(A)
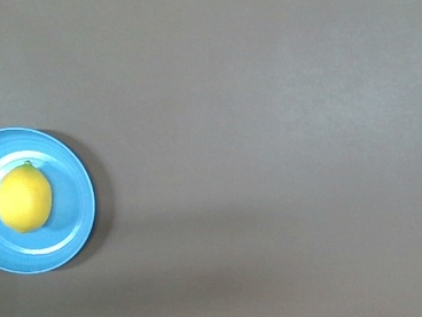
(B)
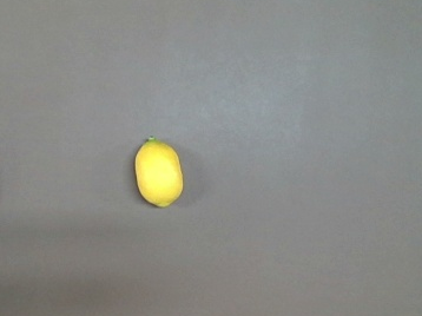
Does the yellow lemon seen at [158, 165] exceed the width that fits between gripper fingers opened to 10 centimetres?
no
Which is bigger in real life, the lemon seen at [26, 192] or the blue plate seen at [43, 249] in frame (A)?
blue plate
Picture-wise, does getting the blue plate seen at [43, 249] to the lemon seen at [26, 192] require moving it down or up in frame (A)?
up
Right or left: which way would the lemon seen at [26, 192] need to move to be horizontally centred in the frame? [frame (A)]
right
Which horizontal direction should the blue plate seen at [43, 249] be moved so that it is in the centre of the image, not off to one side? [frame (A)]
right
